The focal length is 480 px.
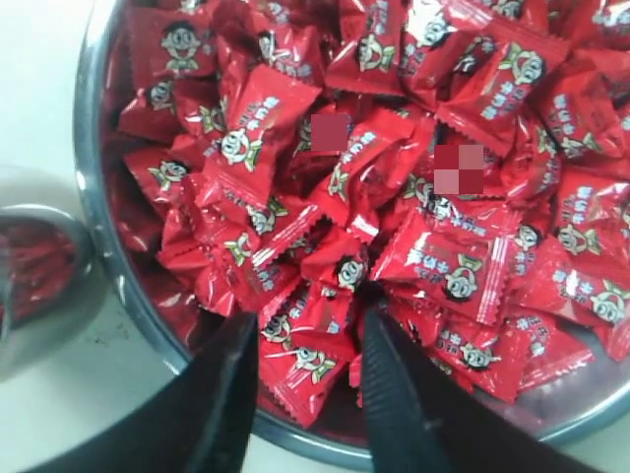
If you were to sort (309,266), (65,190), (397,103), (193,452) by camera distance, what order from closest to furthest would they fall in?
(193,452) < (309,266) < (397,103) < (65,190)

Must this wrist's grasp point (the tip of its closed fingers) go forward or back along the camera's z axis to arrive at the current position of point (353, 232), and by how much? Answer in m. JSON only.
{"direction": "forward", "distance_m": 0.050}

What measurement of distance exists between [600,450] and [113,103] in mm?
243

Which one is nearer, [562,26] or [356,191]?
[356,191]

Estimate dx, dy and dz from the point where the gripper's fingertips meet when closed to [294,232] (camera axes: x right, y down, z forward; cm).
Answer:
(-0.6, -2.6, 5.2)

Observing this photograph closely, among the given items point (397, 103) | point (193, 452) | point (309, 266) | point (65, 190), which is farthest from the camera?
point (65, 190)

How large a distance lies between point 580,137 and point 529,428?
106 millimetres

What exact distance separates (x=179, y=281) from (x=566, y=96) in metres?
0.16

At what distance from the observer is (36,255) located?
0.15m

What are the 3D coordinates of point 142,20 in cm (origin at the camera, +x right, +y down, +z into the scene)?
(-5.6, -6.4, 16.0)

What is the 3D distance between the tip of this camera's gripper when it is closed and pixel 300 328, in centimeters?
6.5

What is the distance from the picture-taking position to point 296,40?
169 mm

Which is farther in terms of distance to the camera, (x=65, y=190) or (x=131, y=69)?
(x=65, y=190)

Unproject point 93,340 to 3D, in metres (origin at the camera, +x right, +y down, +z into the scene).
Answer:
(-0.096, 0.054, 0.214)

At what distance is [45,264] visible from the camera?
0.15 metres

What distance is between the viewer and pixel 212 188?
0.18 m

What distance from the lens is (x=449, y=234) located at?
0.559 feet

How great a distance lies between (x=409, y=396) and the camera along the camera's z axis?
0.08 metres

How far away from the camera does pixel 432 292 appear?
167 millimetres

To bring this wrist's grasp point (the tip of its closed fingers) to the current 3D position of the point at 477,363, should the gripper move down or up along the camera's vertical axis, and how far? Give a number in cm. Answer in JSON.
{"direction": "down", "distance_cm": 2.4}

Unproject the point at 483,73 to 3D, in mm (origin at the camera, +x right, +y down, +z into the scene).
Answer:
(59, -50, 171)

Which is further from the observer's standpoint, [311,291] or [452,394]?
[311,291]

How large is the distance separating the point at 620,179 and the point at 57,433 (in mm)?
254

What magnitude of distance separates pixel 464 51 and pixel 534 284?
0.297ft

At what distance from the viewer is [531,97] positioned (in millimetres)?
185

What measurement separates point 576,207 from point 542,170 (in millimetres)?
20

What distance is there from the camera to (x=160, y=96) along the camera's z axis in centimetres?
17.8
